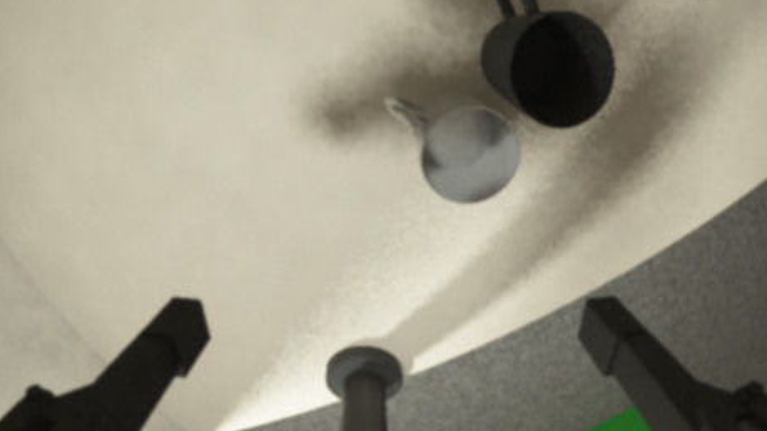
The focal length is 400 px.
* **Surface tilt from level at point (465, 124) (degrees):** 0
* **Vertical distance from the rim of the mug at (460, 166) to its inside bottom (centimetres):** 6
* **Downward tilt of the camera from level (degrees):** 63
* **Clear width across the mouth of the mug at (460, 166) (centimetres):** 7
